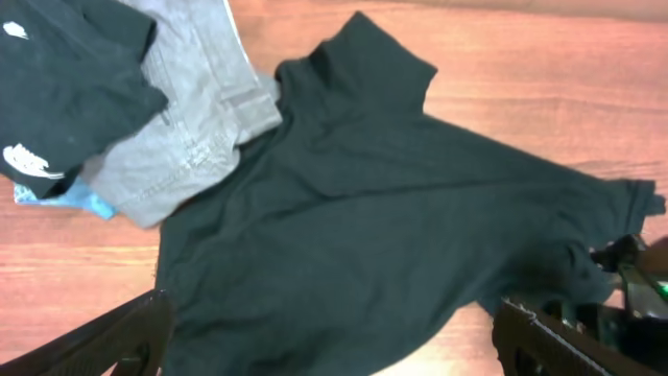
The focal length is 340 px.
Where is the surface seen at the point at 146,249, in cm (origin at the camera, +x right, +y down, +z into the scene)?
(-22.4, 7.2, 40.1)

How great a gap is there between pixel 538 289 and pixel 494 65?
33.4 centimetres

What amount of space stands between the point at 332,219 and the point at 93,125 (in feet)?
0.88

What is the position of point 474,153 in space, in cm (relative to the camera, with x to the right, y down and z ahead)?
(19.8, -5.1, 48.2)

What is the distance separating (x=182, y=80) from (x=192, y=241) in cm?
18.6

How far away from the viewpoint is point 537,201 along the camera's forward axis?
476 millimetres

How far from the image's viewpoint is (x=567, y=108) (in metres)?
0.52

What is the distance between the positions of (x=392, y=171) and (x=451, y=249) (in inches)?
5.02

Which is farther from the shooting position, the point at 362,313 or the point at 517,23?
the point at 517,23

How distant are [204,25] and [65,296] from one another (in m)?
0.34

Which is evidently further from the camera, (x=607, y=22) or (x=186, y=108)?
(x=607, y=22)

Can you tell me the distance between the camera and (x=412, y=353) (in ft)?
1.34

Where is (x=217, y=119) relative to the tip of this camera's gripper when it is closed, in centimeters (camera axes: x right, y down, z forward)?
(-12.3, -10.7, 26.3)

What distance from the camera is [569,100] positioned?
52.3 centimetres

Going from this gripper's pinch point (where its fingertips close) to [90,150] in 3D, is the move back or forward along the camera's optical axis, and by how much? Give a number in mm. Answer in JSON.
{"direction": "forward", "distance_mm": 205}

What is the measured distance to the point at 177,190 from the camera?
0.36m

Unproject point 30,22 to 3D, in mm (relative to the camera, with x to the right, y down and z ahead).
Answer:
(-263, -144, 291)

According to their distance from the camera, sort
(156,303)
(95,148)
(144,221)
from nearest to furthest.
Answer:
1. (156,303)
2. (95,148)
3. (144,221)

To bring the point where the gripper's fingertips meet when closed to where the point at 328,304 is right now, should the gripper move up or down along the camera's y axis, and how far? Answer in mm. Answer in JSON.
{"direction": "down", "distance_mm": 106}

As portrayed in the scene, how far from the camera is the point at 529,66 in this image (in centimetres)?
53.0

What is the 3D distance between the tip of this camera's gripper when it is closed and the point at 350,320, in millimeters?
339

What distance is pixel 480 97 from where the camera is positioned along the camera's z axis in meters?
0.51

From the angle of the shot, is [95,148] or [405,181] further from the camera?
[405,181]

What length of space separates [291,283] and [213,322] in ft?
0.32

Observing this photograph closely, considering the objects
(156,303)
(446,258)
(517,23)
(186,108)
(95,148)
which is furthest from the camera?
(517,23)

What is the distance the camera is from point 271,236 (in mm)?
420

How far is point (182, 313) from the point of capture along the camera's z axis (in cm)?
38.7
